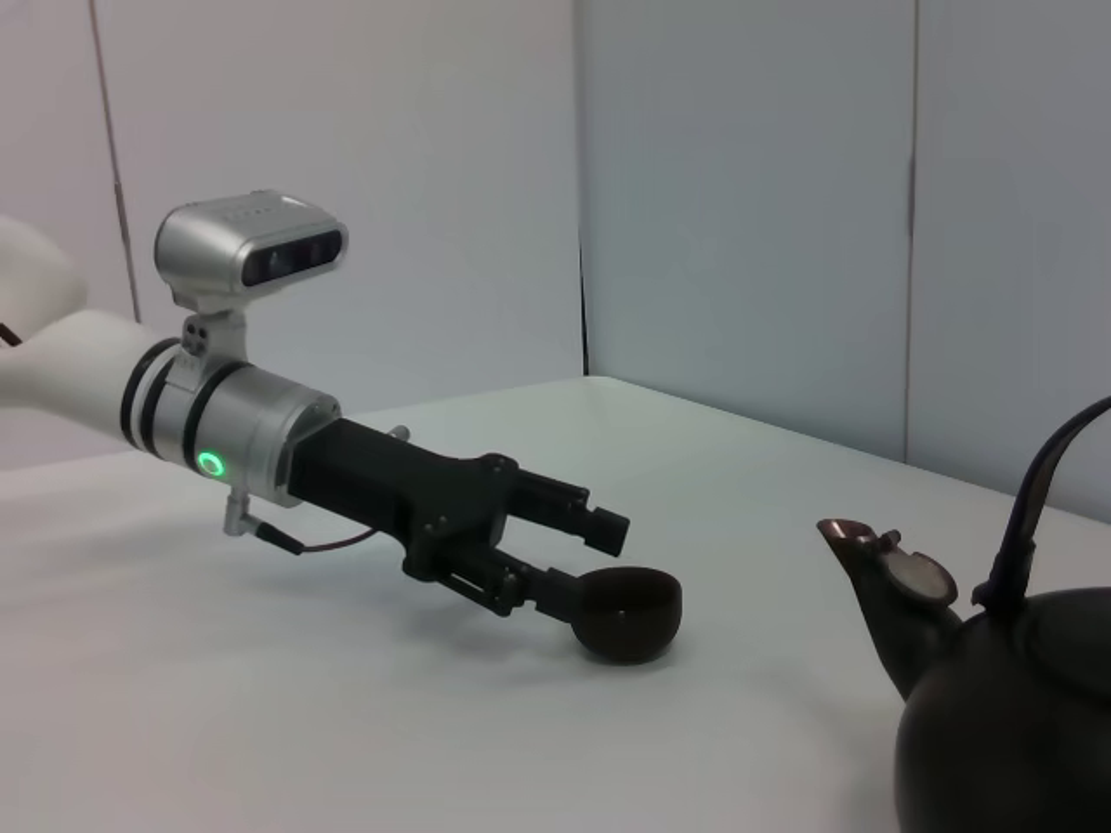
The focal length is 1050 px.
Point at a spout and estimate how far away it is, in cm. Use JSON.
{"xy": [905, 590], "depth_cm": 33.8}
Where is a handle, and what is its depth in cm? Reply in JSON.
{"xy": [1000, 594], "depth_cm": 30.6}
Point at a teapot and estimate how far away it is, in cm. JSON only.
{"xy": [1004, 729], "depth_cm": 27.1}
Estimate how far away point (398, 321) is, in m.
0.909
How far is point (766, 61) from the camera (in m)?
0.757
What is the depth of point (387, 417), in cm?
89.3
